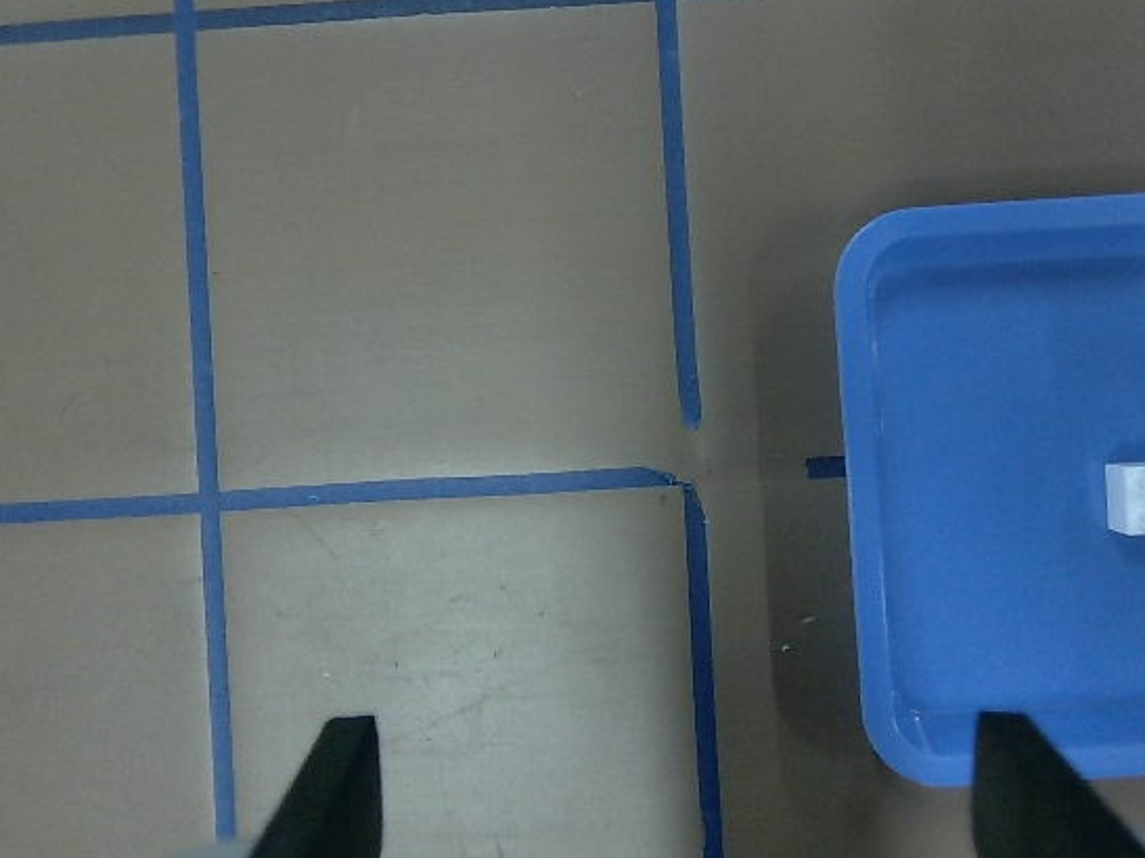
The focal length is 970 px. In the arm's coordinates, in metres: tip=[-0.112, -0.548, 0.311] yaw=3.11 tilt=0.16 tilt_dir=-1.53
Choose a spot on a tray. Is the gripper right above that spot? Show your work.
Tray: pixel (978, 499)
Spot straight below the gripper: (645, 524)
Gap right in the image ≈ 0.162 m
Gap up in the image ≈ 0.010 m
Image right, in the arm's axes = (cos(yaw), sin(yaw)) = (cos(3.11), sin(3.11)) = (-1.000, 0.032)
Image up, in the arm's axes = (-sin(yaw), cos(yaw)) = (-0.032, -1.000)
Move = gap right × image right + gap up × image up = 0.162 × (-1.000, 0.032) + 0.010 × (-0.032, -1.000) = (-0.162, -0.005) m
Goal = tip + move = (-0.112, -0.548) + (-0.162, -0.005) = (-0.274, -0.553) m
Length of the move = √((-0.162)² + (-0.005)²) = 0.162 m
Lined up (within 0.02 m)? 0.162 ≥ 0.02, so no
